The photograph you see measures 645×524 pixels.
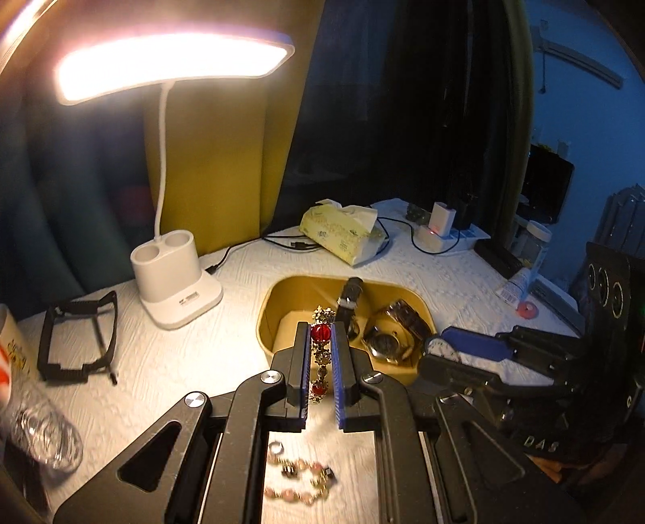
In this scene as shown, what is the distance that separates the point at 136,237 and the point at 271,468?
1.115ft

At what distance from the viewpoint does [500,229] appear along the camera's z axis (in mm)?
828

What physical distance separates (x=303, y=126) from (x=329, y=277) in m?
0.34

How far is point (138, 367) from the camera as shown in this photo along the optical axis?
19.3 cm

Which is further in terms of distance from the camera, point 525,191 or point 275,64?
point 525,191

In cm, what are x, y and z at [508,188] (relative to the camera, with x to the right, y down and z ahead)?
(75.0, -29.8, 74.4)

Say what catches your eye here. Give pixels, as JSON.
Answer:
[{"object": "pink beaded bracelet", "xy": [300, 482]}, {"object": "clear plastic water bottle", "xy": [28, 411]}]

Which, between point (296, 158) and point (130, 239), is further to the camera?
point (296, 158)

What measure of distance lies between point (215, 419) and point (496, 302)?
0.43m

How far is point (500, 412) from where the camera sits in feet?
0.27

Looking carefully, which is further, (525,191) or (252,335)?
(525,191)

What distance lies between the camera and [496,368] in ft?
0.74

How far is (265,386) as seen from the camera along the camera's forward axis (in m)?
0.07

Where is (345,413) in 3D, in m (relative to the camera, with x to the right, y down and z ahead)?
(0.008, 0.047, 0.067)

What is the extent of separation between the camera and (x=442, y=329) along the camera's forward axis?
28.5cm

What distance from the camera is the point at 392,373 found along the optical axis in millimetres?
176

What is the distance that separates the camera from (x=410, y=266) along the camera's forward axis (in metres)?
0.40

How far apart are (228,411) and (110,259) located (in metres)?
0.34
